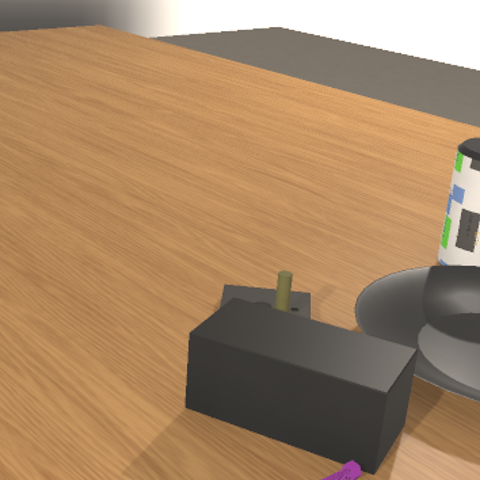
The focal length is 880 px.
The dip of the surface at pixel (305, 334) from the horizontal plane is 0 degrees.
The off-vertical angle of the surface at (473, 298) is 69 degrees.
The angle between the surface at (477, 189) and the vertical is 0 degrees.
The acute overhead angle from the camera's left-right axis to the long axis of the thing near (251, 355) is 26 degrees.
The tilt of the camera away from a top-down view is 68 degrees.
